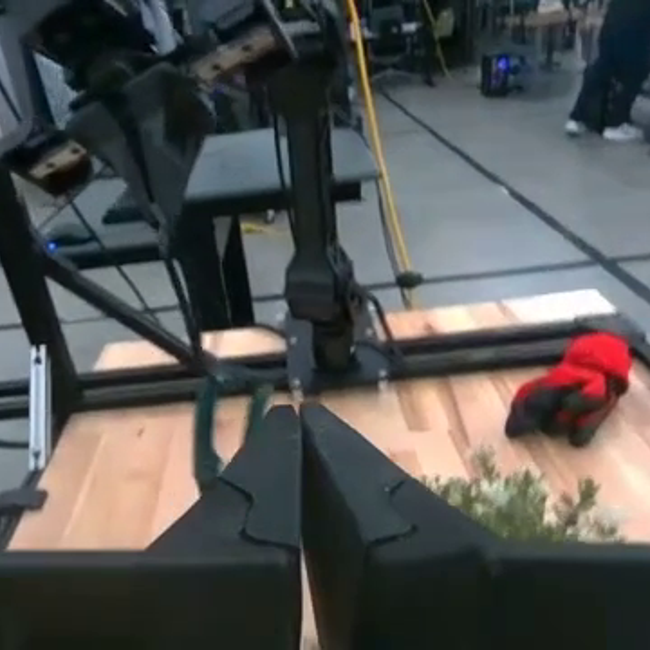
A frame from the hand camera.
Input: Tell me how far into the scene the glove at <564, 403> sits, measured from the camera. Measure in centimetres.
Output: Approximately 59.0 cm.
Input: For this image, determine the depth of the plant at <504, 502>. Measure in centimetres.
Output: Estimated at 28.9 cm.
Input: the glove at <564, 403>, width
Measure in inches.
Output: Around 2.9 in across.
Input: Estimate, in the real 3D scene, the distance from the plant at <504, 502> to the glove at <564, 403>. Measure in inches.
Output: The distance is about 14.2 in.
